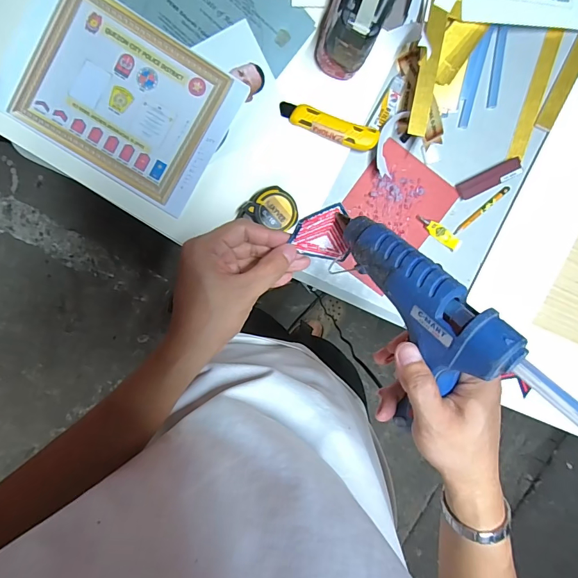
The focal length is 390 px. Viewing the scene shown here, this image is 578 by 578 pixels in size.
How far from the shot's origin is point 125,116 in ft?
1.84

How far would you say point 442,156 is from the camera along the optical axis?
1.940 ft

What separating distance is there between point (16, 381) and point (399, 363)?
5.006 ft

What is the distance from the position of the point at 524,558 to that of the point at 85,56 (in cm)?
209.5

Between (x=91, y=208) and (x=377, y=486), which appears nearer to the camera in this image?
(x=377, y=486)

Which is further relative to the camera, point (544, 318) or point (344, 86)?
point (544, 318)

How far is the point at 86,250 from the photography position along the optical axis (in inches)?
51.12

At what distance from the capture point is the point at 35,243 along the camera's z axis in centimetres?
129.4

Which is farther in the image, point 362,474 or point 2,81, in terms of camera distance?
point 2,81

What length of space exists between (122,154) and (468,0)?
0.52 meters

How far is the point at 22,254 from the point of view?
4.262 ft

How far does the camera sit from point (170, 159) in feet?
1.87

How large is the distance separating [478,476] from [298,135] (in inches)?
18.90

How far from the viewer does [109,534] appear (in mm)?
221

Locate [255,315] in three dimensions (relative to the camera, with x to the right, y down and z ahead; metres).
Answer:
(-0.050, 0.040, 0.597)

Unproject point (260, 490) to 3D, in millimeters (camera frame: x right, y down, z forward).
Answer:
(-20, 138, 270)

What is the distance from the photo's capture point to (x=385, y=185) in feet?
1.95

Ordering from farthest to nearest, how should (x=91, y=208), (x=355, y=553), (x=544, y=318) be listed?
(x=91, y=208) → (x=544, y=318) → (x=355, y=553)

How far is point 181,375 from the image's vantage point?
306 mm

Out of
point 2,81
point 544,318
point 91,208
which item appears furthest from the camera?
point 91,208

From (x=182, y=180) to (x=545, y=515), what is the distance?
1.81 metres

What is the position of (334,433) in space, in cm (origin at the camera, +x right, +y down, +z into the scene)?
(4.4, 14.0, 38.3)

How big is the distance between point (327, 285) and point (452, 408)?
1.155ft
